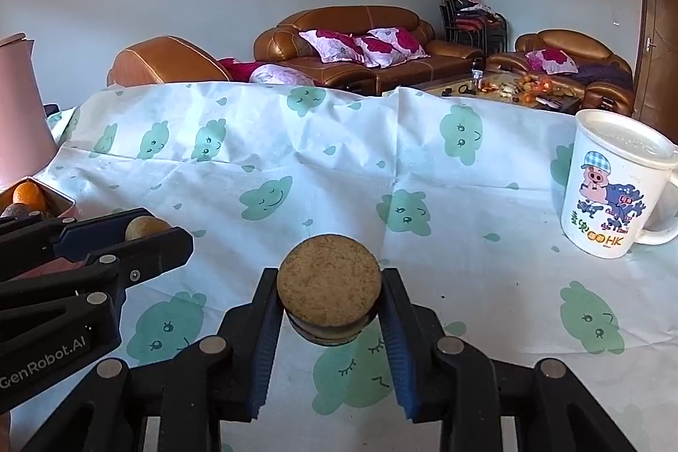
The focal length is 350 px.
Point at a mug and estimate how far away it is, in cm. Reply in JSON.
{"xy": [613, 184], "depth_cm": 18.4}
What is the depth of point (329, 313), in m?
0.099
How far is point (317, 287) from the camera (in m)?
0.105
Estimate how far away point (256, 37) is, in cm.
261.6
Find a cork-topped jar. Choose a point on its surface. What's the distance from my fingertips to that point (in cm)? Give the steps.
Where the fingertips would meet: at (330, 284), depth ≈ 12.9 cm
Cork-topped jar: at (329, 289), depth ≈ 10.4 cm
Ahead = object depth - fingertip depth = 10.4 - 12.9 = -2.5 cm
Right of the fingertips ≈ -0.1 cm
Down from the fingertips ≈ -0.6 cm
Straight-line distance = √(ahead² + right² + down²) = √((-2.5)² + (-0.1)² + (-0.6)²) = 2.6 cm
